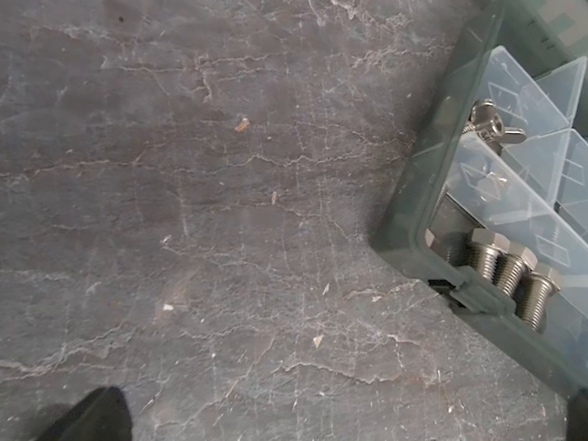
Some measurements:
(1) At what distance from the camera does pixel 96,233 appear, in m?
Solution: 0.201m
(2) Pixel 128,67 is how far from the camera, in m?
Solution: 0.213m
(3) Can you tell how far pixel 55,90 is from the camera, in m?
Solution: 0.200m
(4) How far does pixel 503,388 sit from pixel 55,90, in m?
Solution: 0.299m
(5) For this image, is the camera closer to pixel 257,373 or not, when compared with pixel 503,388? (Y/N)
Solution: Y
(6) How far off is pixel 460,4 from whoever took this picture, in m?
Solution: 0.321m
